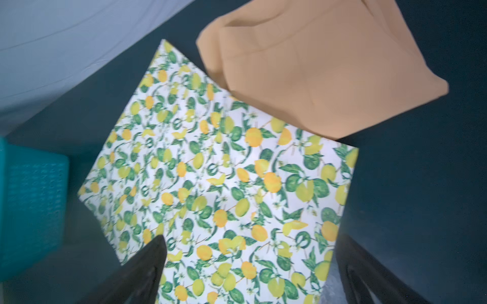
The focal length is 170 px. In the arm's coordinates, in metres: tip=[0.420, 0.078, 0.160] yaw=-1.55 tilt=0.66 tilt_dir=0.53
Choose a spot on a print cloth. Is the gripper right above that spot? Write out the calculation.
Print cloth: pixel (205, 173)
Where the gripper would land: (283, 201)
Gap right in the picture ~ -0.114 m
Gap up in the picture ~ 0.030 m
Picture right, in the arm's axes = (cos(yaw), sin(yaw)) = (cos(-1.55), sin(-1.55)) = (0.021, -1.000)
Picture up, in the arm's axes = (-sin(yaw), cos(yaw)) = (1.000, 0.021)
Move = gap right * picture right + gap up * picture up = -0.114 * (0.021, -1.000) + 0.030 * (1.000, 0.021) = (0.028, 0.115) m
New position = tip + move = (0.420, 0.078) + (0.028, 0.115) = (0.448, 0.193) m
Length of the move = sqrt(0.028**2 + 0.115**2) = 0.118 m
Lined up (within 0.02 m)? 0.118 >= 0.02, so no
